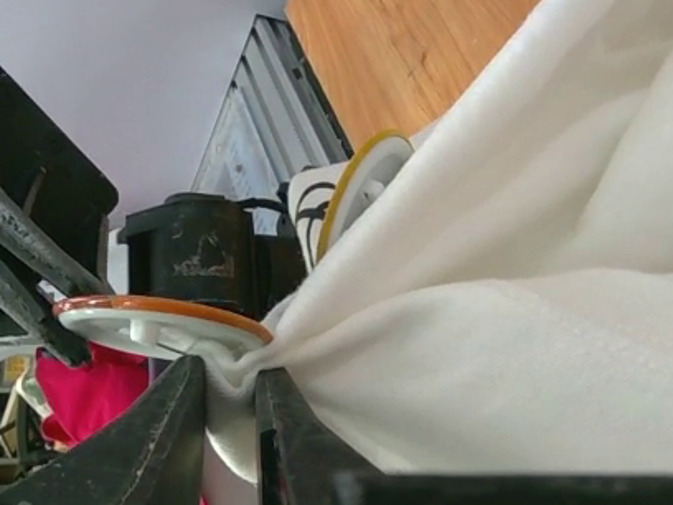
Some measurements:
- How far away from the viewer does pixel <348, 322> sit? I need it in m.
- The depth is 0.16 m.
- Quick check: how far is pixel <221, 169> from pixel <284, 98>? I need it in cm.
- roughly 14 cm
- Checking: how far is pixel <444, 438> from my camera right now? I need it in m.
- The camera is 0.15 m from pixel <444, 438>.
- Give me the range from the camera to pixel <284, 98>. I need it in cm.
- I'd say 62 cm.
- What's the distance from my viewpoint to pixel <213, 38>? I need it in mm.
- Its depth is about 687 mm.
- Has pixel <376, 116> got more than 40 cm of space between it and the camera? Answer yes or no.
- yes
